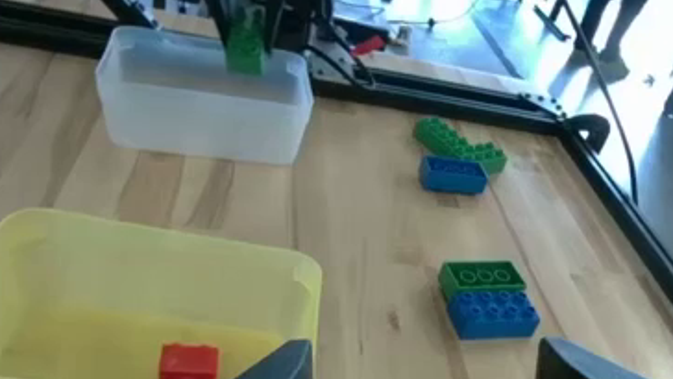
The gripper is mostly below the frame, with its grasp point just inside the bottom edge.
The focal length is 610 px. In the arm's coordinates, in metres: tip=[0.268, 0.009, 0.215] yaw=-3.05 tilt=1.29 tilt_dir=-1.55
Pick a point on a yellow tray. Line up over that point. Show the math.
Yellow tray: pixel (15, 293)
Spot straight below the gripper: below the picture
Error right in the picture ≈ -0.192 m
Error up in the picture ≈ 0.201 m
Picture right, in the arm's axes = (cos(yaw), sin(yaw)) = (cos(-3.05), sin(-3.05)) = (-0.996, -0.091)
Picture up, in the arm's axes = (-sin(yaw), cos(yaw)) = (0.091, -0.996)
Move = error right × picture right + error up × picture up = -0.192 × (-0.996, -0.091) + 0.201 × (0.091, -0.996) = (0.210, -0.183) m
Target = tip + move = (0.268, 0.009) + (0.210, -0.183) = (0.478, -0.174) m
Length of the move = √(0.210² + (-0.183)²) = 0.279 m
Lined up already (within 0.02 m)? 0.279 ≥ 0.02, so no
